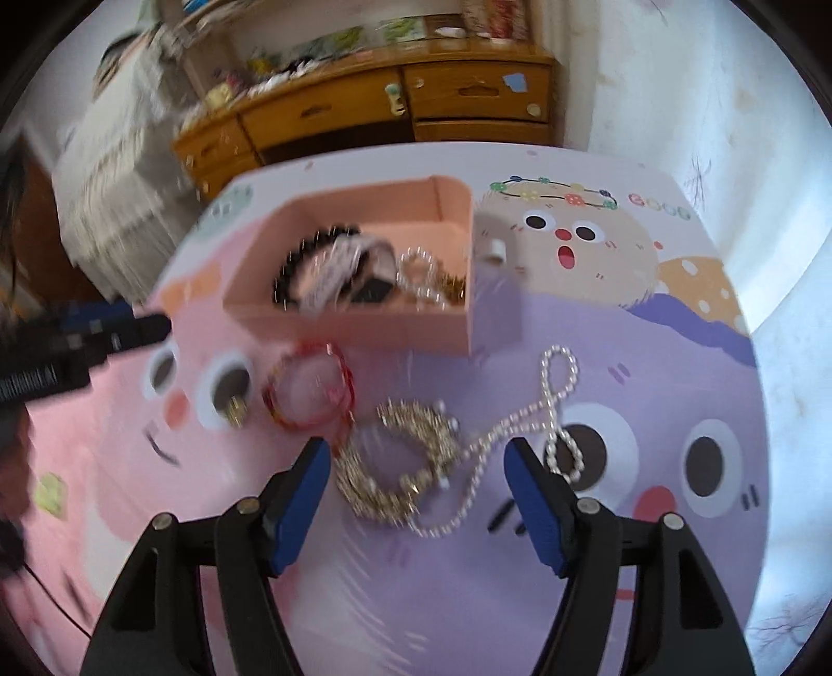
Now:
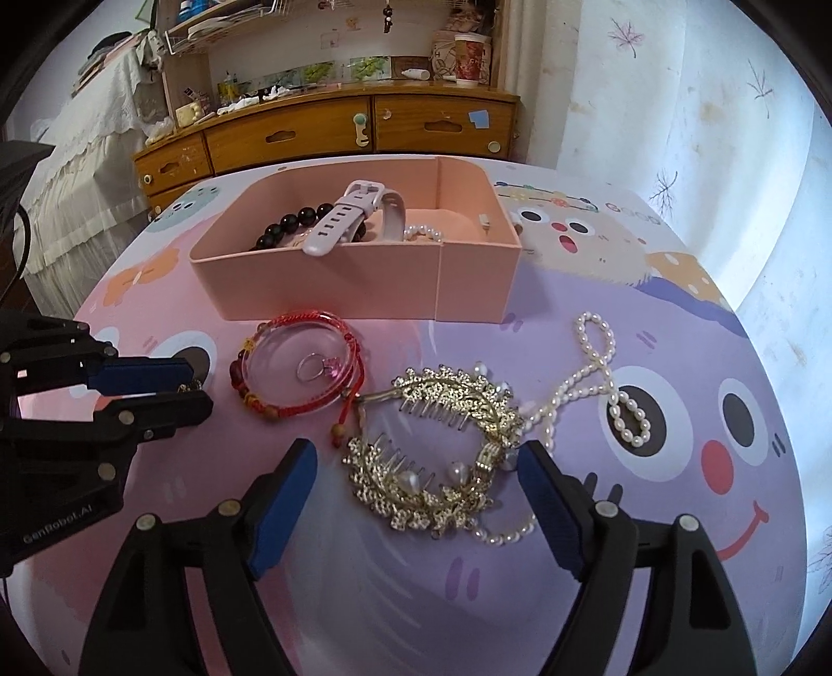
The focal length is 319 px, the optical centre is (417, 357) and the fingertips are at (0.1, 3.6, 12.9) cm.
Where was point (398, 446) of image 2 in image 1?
[370, 456]
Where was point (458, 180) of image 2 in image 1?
[452, 201]
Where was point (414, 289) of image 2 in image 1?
[392, 335]
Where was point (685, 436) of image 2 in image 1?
[625, 479]
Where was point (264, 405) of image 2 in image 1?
[286, 422]
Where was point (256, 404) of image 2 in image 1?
[280, 421]
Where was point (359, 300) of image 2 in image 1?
[354, 338]
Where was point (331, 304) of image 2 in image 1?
[334, 341]
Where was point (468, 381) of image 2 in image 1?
[426, 415]
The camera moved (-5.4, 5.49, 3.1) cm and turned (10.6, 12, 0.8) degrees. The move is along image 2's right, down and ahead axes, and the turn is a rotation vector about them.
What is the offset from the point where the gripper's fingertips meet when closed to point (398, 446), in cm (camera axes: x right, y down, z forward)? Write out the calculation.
Same point in image 1: (370, 456)
Lens distortion: small
Without the rotation = (370, 456) rotated by (-10.6, -12, -0.8) degrees = (293, 535)
Shift in x = 293 − 398 = -105 px
Pixels from centre = 293 − 417 = -124 px
Depth = (focal length × move right − pixels from centre × move ahead) / shift = (319 × (-5.4) − (-124) × 3.1) / (-105) = (-1722.6 − (-384.4)) / (-105) = -1338.2 / (-105) = 12.7 cm
Right of the camera = (x − centre x) × depth / focal length = (398 − 417) × 12.7 / 319 = -0.8 cm
Down from the camera = (y − centre y) × depth / focal length = (446 − 357) × 12.7 / 319 = 3.5 cm
From the fingertips = (right, down, depth) − fingertips = (-0.8, 3.5, 12.7) − (0.1, 3.6, 12.9) = (-0.9, -0.1, -0.2) cm
If I closed now, would that point be between the fingertips? yes
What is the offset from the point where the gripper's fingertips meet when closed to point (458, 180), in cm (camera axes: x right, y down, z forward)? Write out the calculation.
Same point in image 1: (452, 201)
Lens distortion: too large to triangulate
Depth by eye ≈ 21.5 cm
Right of the camera ≈ 3.1 cm
Down from the camera ≈ -13.5 cm
From the fingertips = (right, down, depth) − fingertips = (3.1, -13.5, 21.5) − (0.1, 3.6, 12.9) = (3.0, -17.1, 8.6) cm
If I closed now, would that point be between the fingertips? no
